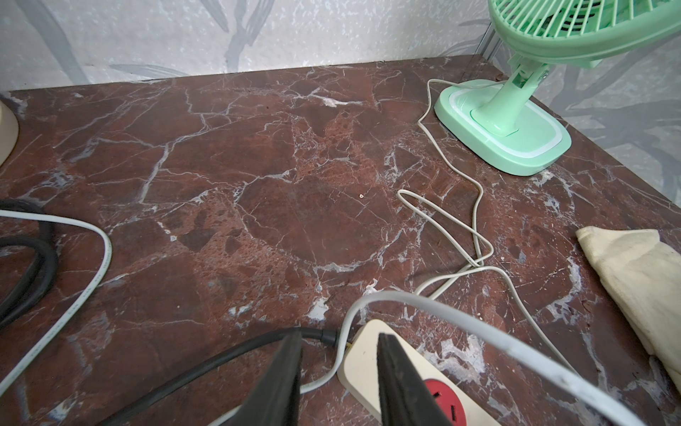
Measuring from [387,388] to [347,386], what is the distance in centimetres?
11.3

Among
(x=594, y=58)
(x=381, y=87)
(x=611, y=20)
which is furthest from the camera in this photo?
(x=381, y=87)

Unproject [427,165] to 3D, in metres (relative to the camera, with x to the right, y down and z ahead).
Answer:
(0.122, -0.060, 0.329)

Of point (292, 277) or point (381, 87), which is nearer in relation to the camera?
point (292, 277)

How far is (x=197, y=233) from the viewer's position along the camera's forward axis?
0.227 metres

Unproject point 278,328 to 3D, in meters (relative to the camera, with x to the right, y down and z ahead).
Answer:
(-0.049, 0.088, 0.194)

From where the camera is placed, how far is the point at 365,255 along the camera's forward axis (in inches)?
9.51

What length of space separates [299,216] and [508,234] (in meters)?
0.247

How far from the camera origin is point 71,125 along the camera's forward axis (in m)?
0.275

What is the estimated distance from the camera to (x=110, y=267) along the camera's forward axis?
0.657 feet

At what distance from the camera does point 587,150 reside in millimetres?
412

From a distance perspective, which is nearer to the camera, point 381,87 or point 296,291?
point 296,291

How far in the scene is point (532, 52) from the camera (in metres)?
0.254

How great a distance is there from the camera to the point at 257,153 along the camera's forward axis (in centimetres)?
29.5

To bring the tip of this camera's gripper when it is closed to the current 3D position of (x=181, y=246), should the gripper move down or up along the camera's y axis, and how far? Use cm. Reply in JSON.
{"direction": "up", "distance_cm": 2.1}

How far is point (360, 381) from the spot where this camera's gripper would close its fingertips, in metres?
0.084

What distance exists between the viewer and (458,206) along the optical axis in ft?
0.972

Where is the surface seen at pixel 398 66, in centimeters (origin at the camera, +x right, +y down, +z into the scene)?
(12.0, -27.4, 47.9)

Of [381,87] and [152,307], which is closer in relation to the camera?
[152,307]

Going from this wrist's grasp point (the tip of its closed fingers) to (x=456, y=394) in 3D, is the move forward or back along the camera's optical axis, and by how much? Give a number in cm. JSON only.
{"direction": "forward", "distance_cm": 6.5}

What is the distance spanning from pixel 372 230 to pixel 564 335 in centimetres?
20.3

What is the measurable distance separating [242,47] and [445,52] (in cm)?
47.3

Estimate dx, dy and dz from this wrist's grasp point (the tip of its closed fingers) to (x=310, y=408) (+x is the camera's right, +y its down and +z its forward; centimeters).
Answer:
(-2.0, 8.0, 7.4)

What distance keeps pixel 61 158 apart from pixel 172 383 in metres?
0.255

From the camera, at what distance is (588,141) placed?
42.9 centimetres

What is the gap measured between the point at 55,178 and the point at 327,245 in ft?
0.912

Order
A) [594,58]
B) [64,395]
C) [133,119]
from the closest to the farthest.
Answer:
[64,395]
[594,58]
[133,119]
